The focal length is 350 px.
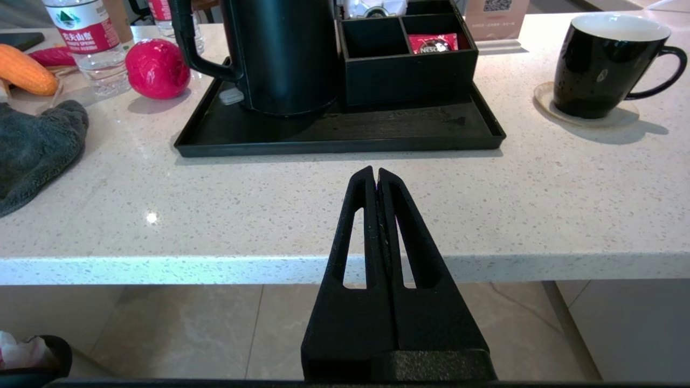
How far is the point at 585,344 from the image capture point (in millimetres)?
988

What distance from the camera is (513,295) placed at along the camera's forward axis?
1162 millimetres

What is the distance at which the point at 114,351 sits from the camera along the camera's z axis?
1.100 meters

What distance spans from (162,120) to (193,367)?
886 millimetres

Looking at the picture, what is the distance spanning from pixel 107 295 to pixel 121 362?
0.271m

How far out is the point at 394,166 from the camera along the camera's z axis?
1.207ft

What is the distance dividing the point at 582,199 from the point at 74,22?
609mm

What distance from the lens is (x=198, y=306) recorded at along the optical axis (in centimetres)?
118.6

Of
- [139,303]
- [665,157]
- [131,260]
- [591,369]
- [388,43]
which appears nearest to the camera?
[131,260]

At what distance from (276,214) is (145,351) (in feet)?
3.466

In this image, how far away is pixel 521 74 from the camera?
0.512 metres

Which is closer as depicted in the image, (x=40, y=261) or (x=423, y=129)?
(x=40, y=261)

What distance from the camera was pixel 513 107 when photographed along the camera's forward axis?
0.446 meters

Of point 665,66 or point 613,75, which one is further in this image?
point 665,66

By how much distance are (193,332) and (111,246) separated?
95.1 centimetres

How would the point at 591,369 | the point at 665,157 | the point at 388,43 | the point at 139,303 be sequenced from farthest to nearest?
the point at 139,303, the point at 591,369, the point at 388,43, the point at 665,157

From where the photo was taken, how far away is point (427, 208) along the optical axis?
1.063 feet

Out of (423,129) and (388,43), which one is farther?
(388,43)

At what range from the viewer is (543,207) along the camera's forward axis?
31.9cm

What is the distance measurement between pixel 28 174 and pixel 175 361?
2.956 feet

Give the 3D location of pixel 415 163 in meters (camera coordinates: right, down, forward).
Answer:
(0.075, -0.039, 0.371)

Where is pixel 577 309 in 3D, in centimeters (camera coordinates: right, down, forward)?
(69.0, 32.2, 102.2)

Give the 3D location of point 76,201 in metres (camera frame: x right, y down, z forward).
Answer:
(-0.266, 0.001, 0.346)
